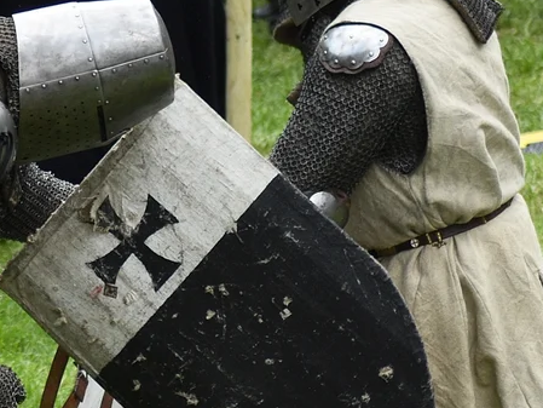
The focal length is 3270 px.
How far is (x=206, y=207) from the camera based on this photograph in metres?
4.89

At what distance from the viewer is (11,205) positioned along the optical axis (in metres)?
5.34

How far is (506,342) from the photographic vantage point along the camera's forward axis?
5.42 meters

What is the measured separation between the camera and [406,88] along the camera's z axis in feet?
17.3

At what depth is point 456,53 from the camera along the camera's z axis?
5414 millimetres

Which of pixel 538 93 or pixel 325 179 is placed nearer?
pixel 325 179

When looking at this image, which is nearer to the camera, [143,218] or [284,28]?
[143,218]

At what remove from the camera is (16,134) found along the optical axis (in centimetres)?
494

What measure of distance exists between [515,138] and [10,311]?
3.46 metres

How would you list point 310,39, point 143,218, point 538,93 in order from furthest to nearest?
point 538,93, point 310,39, point 143,218

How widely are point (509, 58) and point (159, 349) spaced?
8.08 meters

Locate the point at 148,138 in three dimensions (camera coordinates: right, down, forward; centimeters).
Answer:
(-19, -10, 492)

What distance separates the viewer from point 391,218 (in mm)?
5416

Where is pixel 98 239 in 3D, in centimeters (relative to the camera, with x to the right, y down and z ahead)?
(-26, 5, 488)

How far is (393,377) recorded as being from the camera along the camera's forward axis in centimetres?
501

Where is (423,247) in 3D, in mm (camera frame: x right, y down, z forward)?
(253, 72, 5433)

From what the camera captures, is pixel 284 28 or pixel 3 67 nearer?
pixel 3 67

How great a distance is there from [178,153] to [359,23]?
571mm

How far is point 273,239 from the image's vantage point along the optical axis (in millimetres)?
4912

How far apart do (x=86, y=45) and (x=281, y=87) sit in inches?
303

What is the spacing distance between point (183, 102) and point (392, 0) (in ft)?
2.11

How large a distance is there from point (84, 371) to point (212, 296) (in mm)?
453

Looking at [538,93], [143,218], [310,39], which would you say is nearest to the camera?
[143,218]
